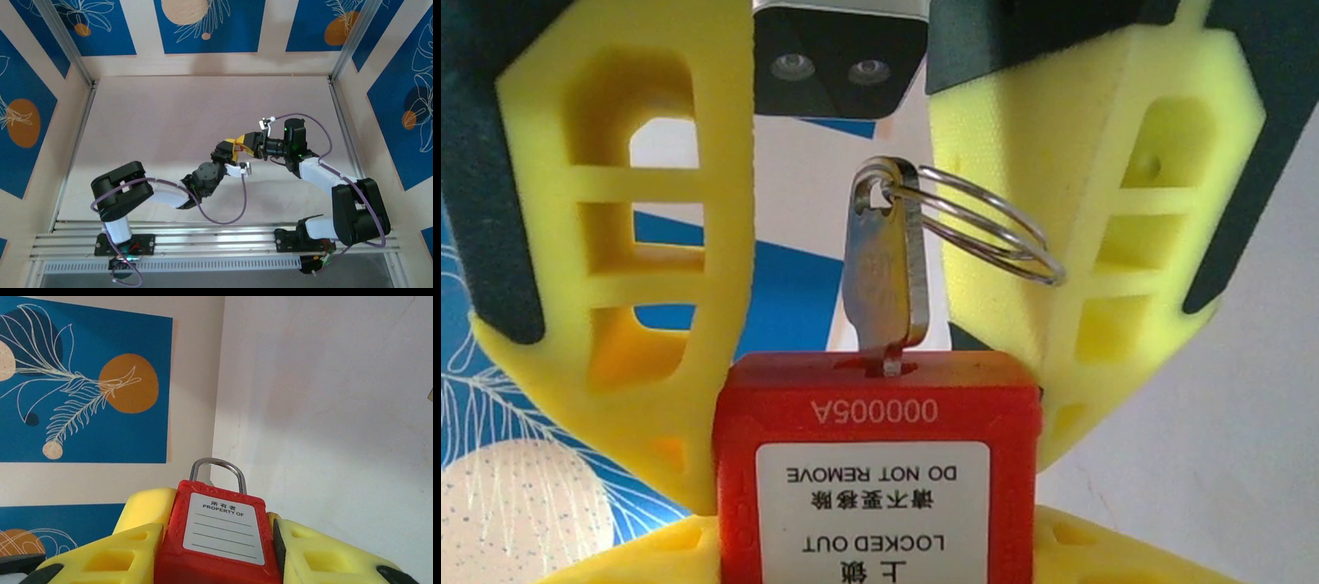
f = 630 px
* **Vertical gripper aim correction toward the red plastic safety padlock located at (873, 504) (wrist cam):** Up.
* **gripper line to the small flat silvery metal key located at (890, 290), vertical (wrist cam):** Up 41 mm.
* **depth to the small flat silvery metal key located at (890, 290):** 76 mm.
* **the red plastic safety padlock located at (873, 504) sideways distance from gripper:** Left 1 mm.
